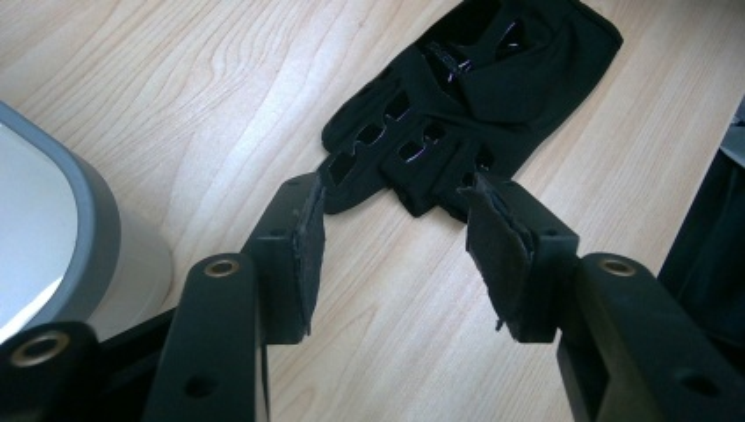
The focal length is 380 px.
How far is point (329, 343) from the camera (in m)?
0.18
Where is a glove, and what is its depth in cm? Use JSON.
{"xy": [482, 87], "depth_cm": 21.8}
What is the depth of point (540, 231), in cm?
7.8
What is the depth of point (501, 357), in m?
0.20
